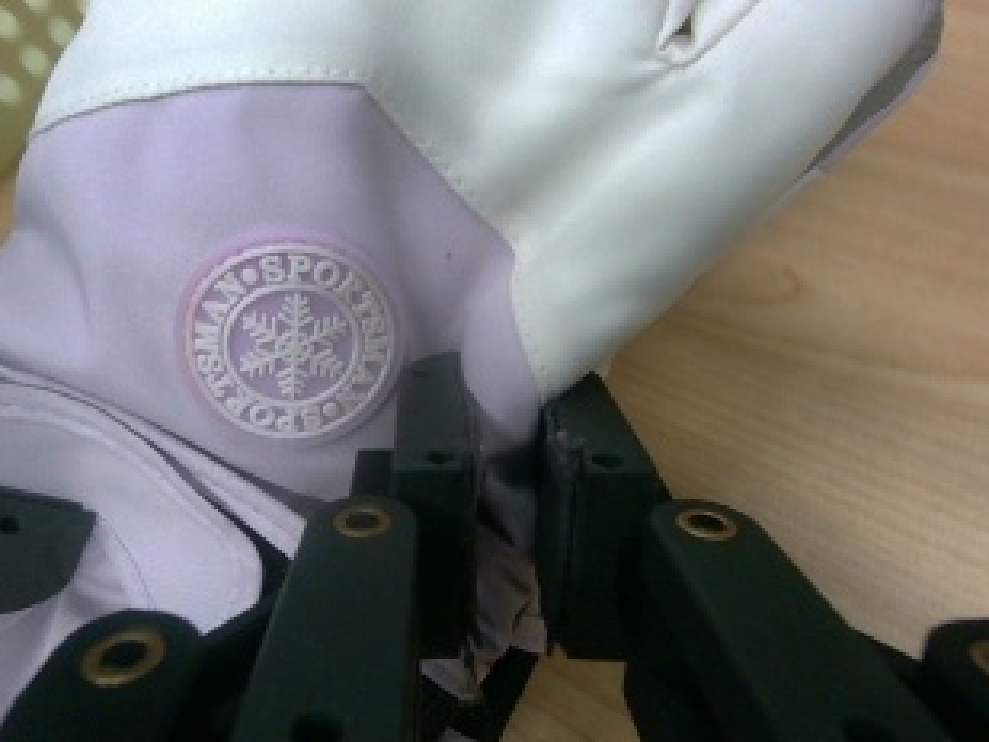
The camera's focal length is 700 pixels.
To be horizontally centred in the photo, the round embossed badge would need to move right.
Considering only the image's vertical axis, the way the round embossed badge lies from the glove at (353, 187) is down.
